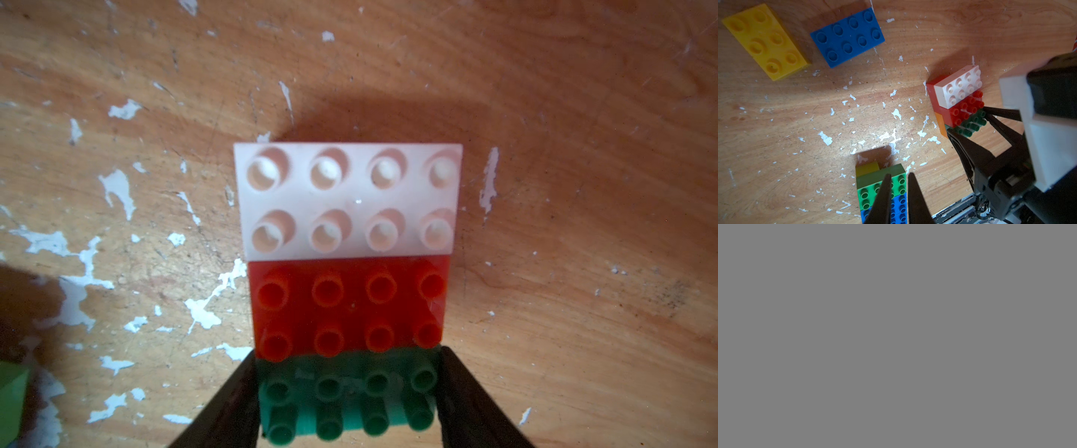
**Straight-line distance, gripper fingertips to the white studded plastic brick at (x=348, y=198)? No need to be exact. Tell me briefly.**
I estimate 6 cm.

